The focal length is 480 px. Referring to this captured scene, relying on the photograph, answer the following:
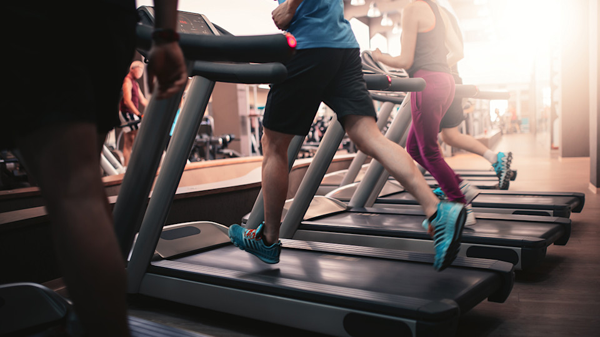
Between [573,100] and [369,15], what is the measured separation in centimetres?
406

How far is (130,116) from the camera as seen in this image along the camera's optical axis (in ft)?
16.2

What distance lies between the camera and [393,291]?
1.38 m

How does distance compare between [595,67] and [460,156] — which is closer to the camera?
[595,67]

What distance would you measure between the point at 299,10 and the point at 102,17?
966 mm

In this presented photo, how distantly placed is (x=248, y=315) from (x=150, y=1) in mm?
5991

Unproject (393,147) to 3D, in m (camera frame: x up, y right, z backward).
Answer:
(0.07, 0.31, -1.58)

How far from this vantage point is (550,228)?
2.16m

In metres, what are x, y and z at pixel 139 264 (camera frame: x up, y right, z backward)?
(-0.34, -0.58, -1.73)

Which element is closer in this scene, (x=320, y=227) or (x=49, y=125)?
(x=49, y=125)

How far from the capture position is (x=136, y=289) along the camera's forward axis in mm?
1740

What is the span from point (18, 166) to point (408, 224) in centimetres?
484

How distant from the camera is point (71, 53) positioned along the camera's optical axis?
0.63 metres

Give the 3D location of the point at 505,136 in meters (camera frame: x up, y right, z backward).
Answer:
(1.38, 9.01, -21.11)

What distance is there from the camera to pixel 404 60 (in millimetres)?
2287

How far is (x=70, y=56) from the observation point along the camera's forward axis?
0.62 m

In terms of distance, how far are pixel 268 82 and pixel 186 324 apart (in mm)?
832

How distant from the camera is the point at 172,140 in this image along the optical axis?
1.68 meters

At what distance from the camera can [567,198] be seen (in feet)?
9.93

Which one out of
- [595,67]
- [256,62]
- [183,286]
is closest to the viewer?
[256,62]

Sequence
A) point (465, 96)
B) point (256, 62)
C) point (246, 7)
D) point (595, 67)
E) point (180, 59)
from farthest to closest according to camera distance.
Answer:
point (246, 7) > point (595, 67) > point (465, 96) > point (256, 62) > point (180, 59)

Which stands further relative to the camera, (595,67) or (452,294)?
(595,67)

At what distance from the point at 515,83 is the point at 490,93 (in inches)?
962
